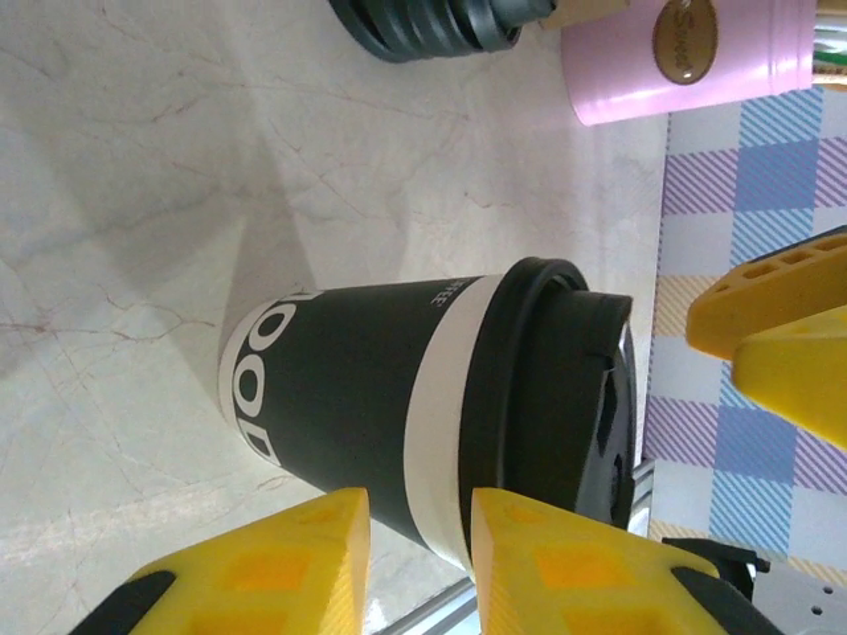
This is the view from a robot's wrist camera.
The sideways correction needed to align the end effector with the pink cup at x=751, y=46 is 21.6 centimetres right.
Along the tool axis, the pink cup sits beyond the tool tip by 30.7 centimetres.
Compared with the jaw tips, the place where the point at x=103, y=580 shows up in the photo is lower.
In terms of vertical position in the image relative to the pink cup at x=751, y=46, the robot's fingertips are further down.
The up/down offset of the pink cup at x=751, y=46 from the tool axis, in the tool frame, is 8.5 centimetres up.
